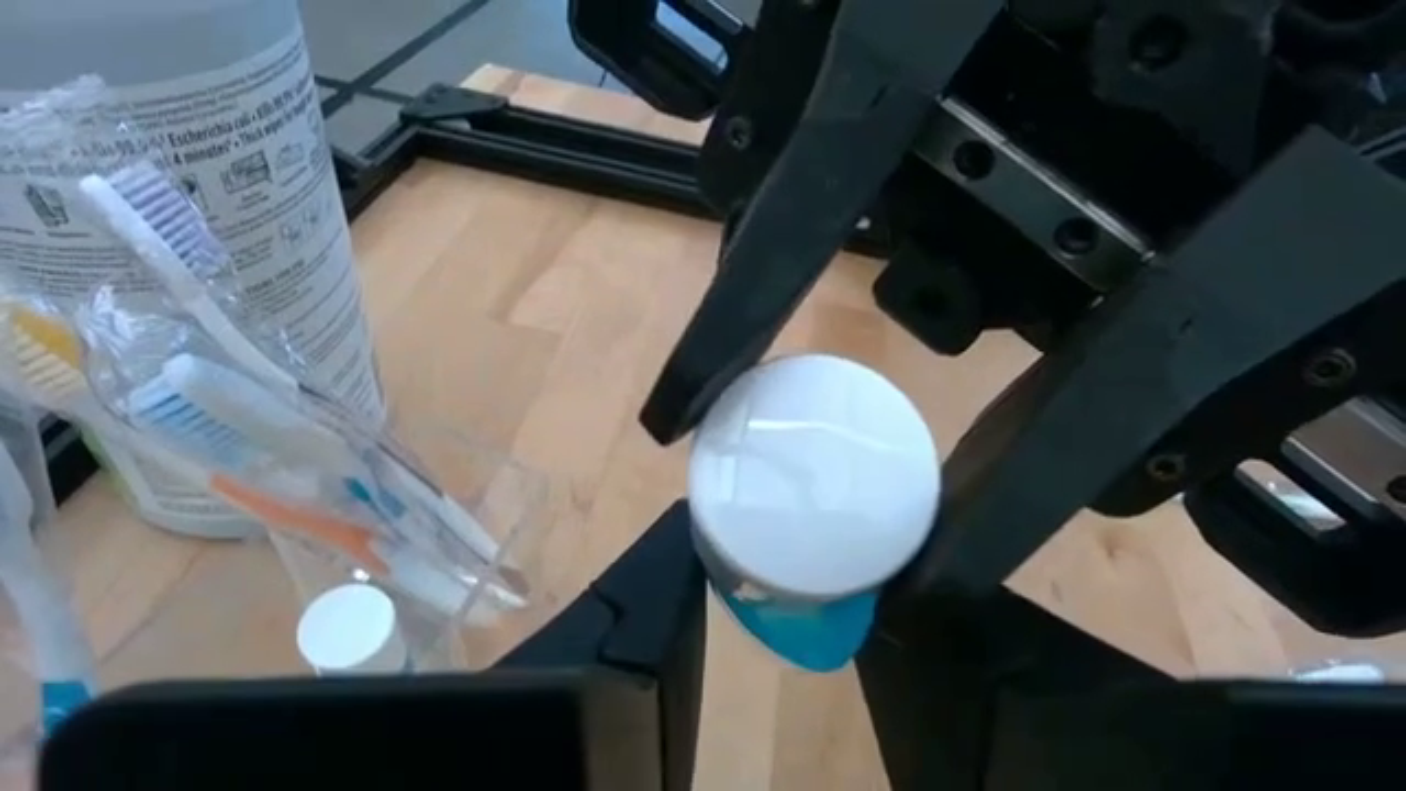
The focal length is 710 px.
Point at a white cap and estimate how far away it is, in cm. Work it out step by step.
Location: (348, 633)
Endpoints: (297, 627), (400, 627)
Apparent span = 400 - 297 = 103 px
Real span ~ 2.4 cm
Depth = focal length * real span / apparent span = 710 * 2.4 / 103 = 16.5 cm
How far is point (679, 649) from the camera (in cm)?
6.7
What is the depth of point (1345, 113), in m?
0.097
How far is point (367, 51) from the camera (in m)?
2.538
